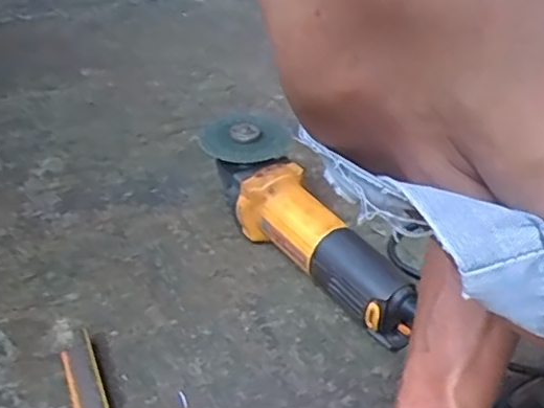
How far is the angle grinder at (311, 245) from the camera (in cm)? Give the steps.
Edge pixels: (215, 120), (403, 347)
True span ≈ 27.6 cm
Span in the image = √((403 − 215)² + (347 − 120)²) = 295 px
Focal length ≈ 660 px
Distance from the camera = focal length × true span / span in the image = 660 × 27.6 / 295 = 61.7 cm
